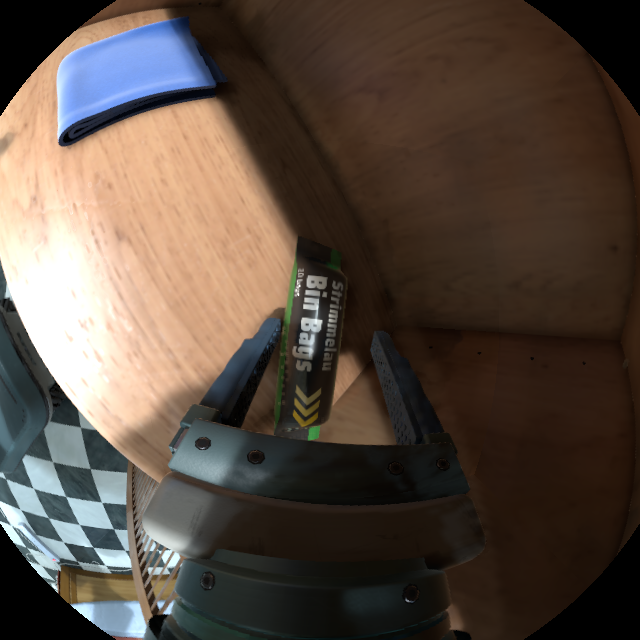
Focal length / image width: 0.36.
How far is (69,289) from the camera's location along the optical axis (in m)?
0.092

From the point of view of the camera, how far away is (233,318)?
18.1 cm

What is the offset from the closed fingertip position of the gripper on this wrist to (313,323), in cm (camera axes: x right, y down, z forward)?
(-1.0, -0.8, 0.6)

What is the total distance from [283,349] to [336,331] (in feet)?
0.151

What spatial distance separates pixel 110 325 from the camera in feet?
0.382

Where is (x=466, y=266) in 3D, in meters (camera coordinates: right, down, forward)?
(0.157, -0.057, 0.206)

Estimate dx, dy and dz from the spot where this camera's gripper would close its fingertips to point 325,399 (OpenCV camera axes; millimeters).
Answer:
(0, 54, 10)

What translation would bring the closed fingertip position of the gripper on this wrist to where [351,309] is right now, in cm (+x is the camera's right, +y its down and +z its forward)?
(3.2, -2.3, 10.0)

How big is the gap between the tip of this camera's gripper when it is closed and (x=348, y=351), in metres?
0.108

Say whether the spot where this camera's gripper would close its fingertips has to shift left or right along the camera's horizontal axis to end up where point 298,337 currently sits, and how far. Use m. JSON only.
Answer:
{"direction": "left", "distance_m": 0.021}

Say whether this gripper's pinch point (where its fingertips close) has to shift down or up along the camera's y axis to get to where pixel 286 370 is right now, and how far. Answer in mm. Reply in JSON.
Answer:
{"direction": "down", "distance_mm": 30}

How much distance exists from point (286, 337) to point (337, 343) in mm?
42

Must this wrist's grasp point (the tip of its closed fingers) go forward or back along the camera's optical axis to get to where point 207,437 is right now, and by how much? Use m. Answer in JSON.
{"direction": "back", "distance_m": 0.116}

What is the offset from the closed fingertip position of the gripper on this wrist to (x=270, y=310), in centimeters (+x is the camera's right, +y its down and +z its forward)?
(-4.9, -1.9, 3.5)

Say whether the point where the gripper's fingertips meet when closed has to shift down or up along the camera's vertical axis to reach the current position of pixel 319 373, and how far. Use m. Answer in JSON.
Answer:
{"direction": "down", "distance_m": 0.031}

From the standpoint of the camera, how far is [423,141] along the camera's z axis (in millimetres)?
153

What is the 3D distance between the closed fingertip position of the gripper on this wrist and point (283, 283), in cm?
7.3

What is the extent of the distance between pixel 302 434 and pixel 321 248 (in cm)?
17.8

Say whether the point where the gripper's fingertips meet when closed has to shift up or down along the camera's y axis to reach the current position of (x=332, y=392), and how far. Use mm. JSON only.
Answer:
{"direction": "down", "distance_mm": 50}

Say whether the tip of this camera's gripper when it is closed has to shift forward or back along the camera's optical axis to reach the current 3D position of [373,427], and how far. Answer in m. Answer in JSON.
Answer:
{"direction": "forward", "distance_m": 0.038}
